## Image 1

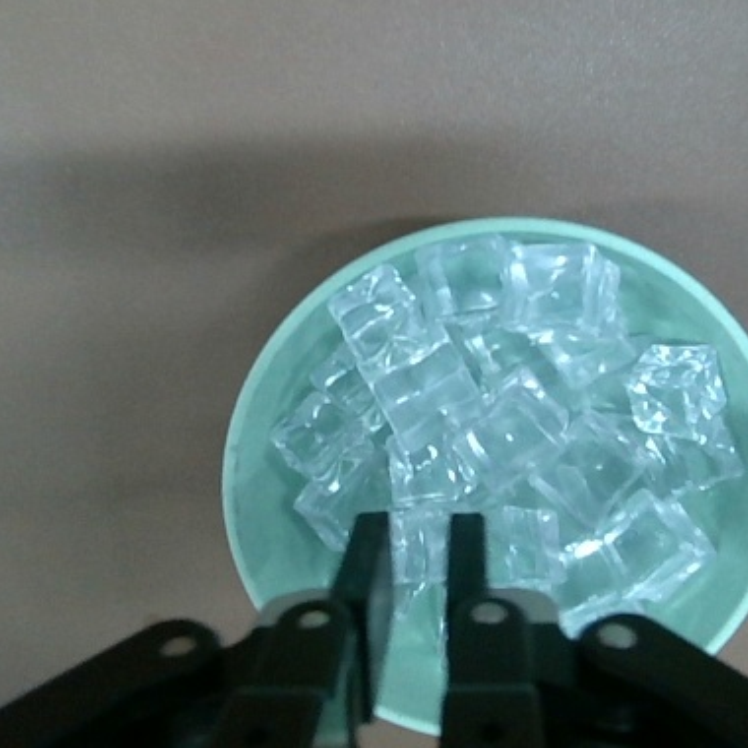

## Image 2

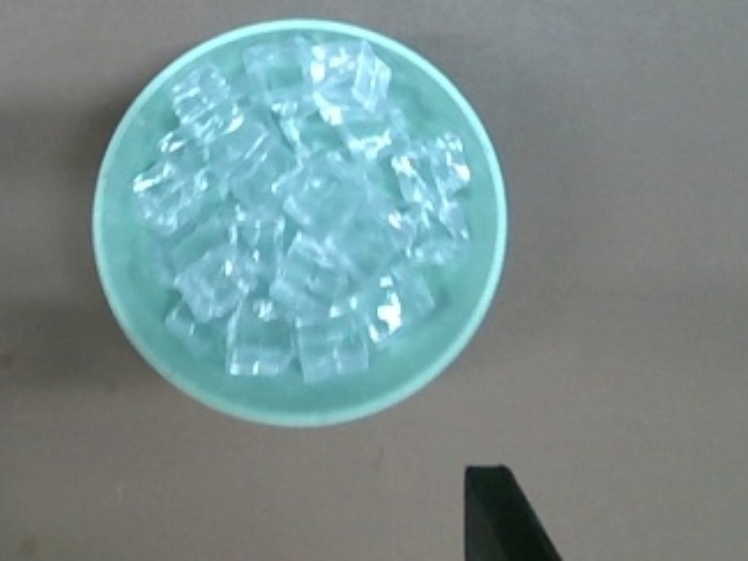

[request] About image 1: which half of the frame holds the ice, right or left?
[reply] right
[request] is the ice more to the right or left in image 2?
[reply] left
